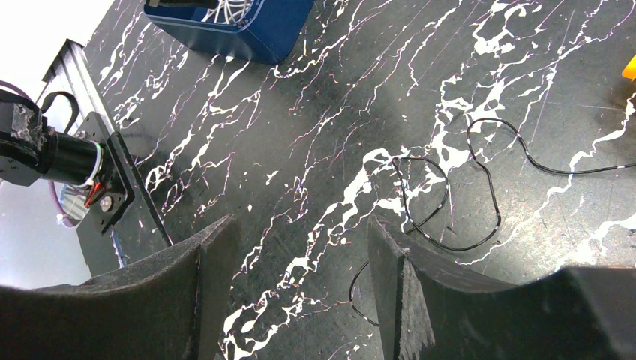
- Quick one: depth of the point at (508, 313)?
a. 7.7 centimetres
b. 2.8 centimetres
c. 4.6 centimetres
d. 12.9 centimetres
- c
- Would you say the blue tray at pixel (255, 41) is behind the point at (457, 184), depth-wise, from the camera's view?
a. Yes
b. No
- a
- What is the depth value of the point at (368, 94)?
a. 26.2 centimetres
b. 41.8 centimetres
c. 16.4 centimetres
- a
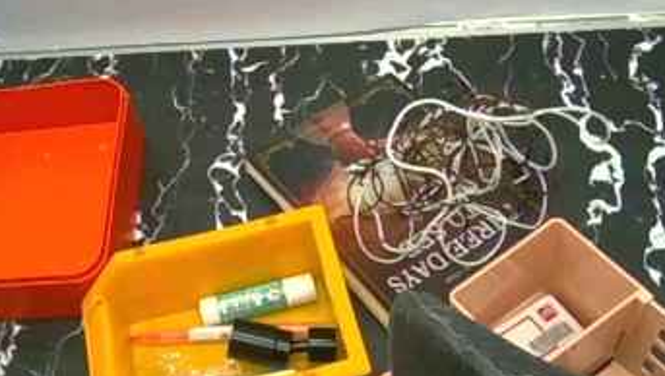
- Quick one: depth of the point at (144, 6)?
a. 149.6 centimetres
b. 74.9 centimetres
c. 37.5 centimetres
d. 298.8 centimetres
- b
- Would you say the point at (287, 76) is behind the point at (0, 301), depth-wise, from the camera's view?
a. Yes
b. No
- a
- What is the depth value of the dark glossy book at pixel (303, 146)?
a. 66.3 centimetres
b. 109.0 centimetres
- a
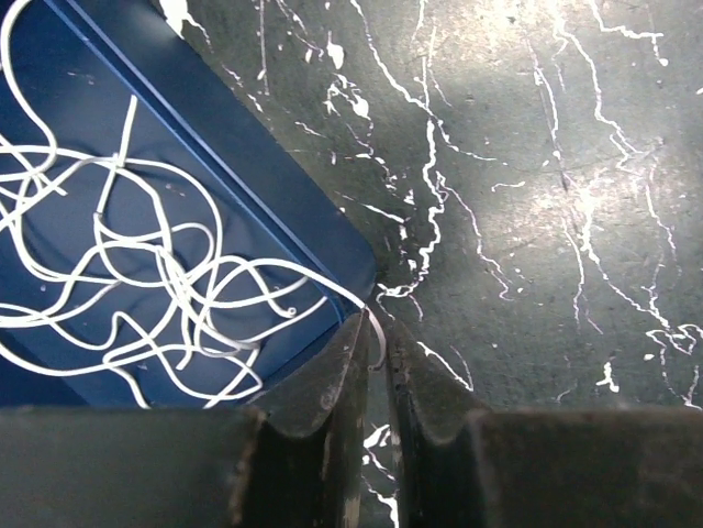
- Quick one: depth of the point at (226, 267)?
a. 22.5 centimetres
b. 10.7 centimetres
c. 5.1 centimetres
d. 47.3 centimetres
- a
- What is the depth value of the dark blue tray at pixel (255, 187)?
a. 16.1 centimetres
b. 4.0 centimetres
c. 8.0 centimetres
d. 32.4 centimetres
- a
